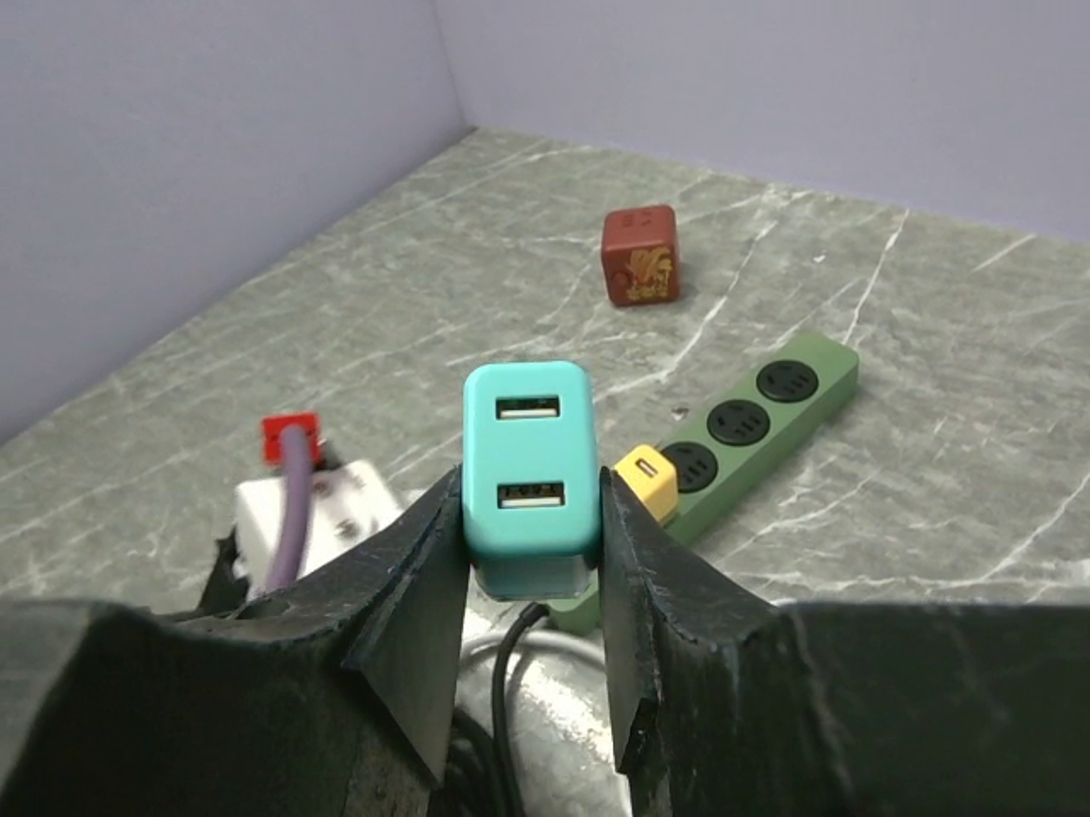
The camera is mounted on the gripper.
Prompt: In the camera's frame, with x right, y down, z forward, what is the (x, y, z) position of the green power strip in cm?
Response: (10.0, 2.5, 39.2)

